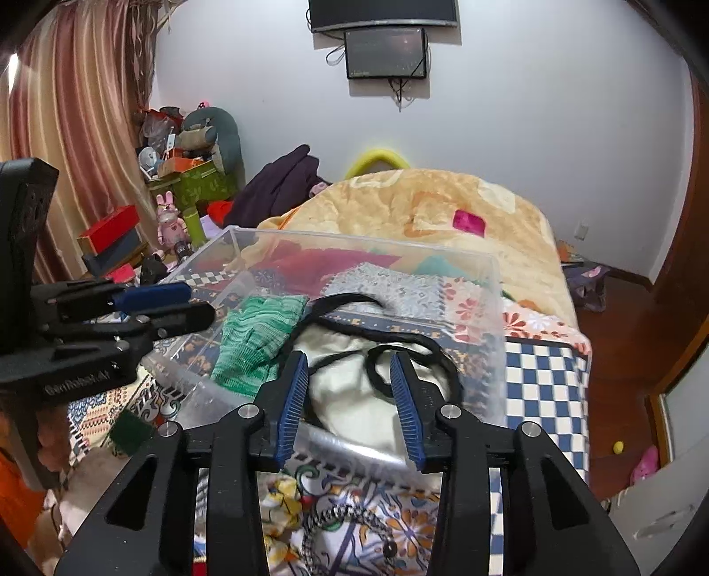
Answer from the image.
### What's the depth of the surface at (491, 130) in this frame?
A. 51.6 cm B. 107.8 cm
B.

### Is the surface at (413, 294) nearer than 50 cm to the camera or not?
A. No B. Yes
B.

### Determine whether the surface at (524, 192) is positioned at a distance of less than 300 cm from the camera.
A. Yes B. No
A.

